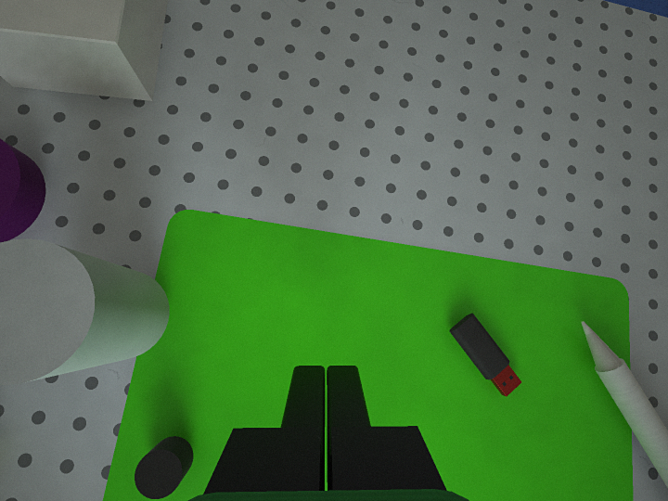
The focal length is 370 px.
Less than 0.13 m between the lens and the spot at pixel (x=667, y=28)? no
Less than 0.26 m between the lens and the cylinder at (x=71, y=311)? yes
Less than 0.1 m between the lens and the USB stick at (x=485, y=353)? no
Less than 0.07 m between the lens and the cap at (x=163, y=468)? no
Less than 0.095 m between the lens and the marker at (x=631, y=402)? no
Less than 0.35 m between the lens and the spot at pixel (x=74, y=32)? yes
